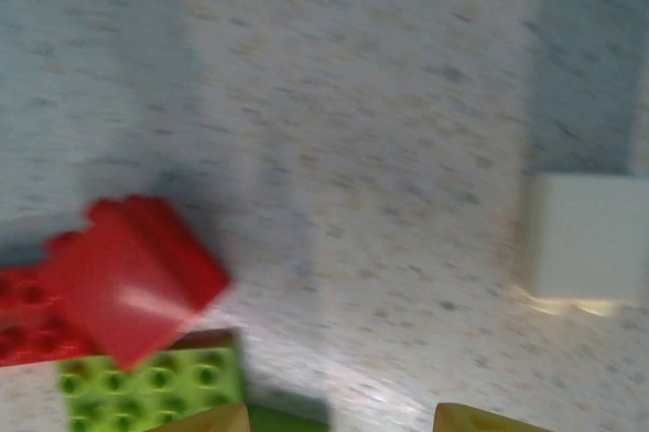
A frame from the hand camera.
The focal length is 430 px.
### If this photo were printed on thin paper and viewed from the printed side, on which side would the red lego at (132,278) be: left or right?
left

### If the lime green brick at (180,382) must end up exactly halfway across the photo, which way does it travel, left or right?
right

